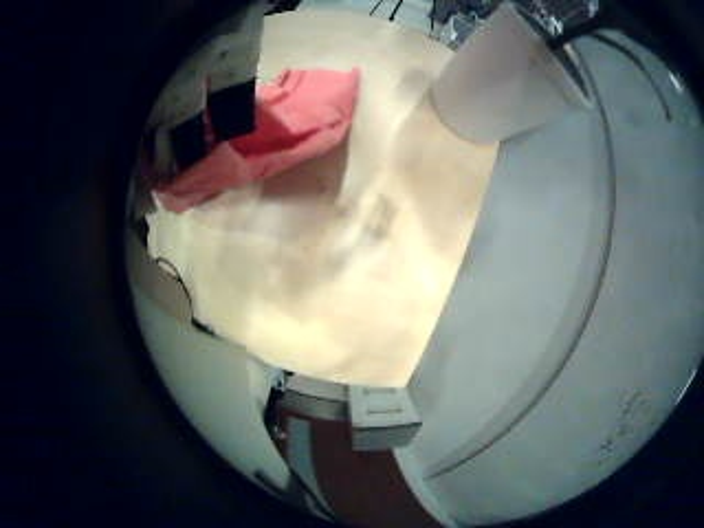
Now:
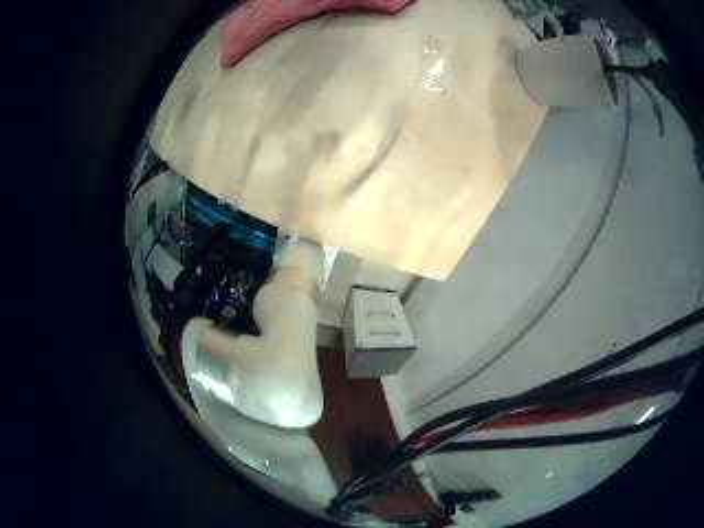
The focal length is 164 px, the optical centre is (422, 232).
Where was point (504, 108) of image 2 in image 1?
[426, 174]
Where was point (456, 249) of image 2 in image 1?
[408, 358]
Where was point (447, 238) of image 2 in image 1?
[390, 351]
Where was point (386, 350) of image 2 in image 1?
[387, 428]
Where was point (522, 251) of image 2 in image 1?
[518, 313]
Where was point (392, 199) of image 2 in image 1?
[305, 325]
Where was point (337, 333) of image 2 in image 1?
[342, 406]
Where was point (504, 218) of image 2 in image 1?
[492, 276]
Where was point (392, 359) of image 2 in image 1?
[397, 435]
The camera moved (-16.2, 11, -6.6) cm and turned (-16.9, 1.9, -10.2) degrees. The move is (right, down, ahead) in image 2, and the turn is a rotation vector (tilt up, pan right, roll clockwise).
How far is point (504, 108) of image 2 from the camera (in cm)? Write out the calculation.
Same point in image 1: (426, 174)
Lens distortion: too large to triangulate
Depth by eye ≈ 28.7 cm
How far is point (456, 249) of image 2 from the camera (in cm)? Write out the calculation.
Same point in image 1: (408, 358)
Lens distortion: too large to triangulate
Depth by eye ≈ 41.0 cm
